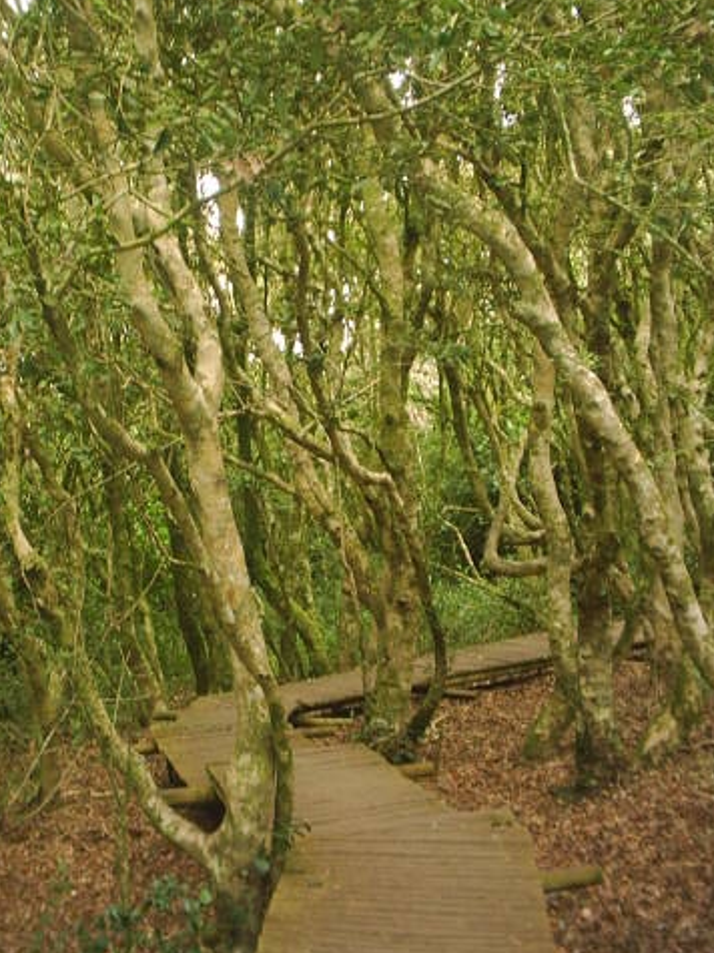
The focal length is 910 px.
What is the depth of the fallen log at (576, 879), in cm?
453.1
